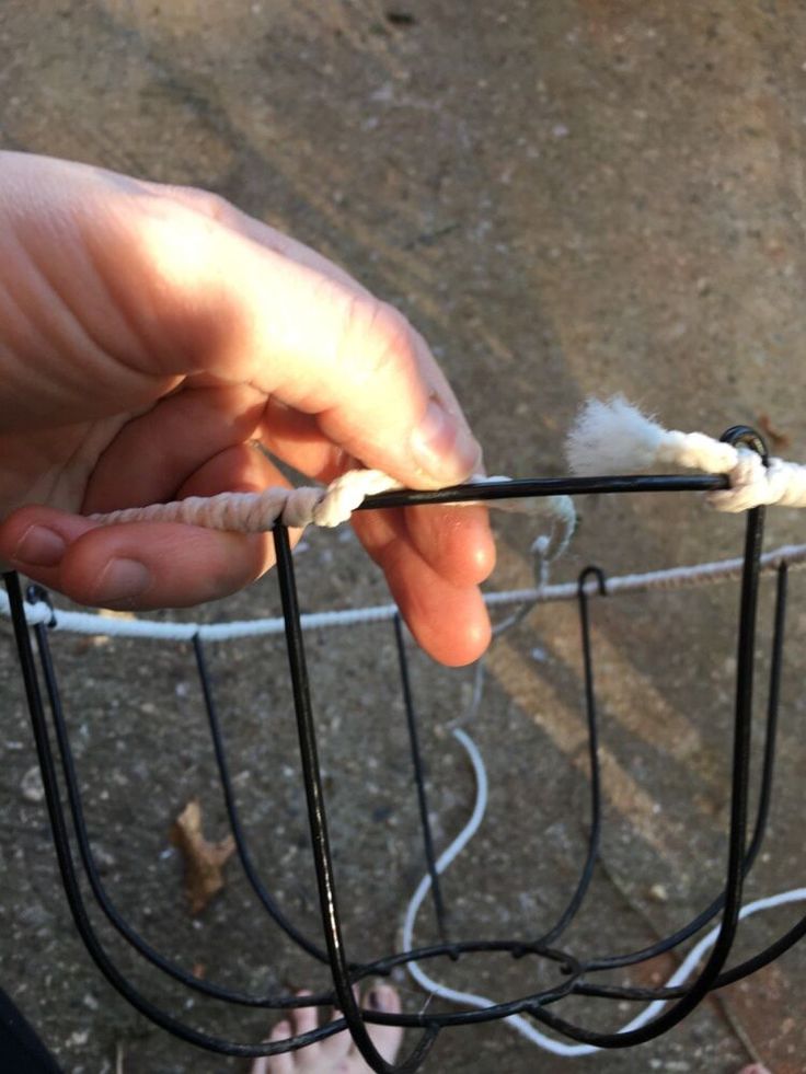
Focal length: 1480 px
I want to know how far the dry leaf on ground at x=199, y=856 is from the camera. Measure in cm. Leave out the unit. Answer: 95.6
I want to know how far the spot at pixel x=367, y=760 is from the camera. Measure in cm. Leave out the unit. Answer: 101.4
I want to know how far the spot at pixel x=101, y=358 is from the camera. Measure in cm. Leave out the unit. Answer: 58.0
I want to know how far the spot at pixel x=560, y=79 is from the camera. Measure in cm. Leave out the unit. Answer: 117.4
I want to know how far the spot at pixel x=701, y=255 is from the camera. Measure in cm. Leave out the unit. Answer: 113.3
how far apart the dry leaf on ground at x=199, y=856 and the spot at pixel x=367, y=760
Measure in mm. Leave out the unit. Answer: 133
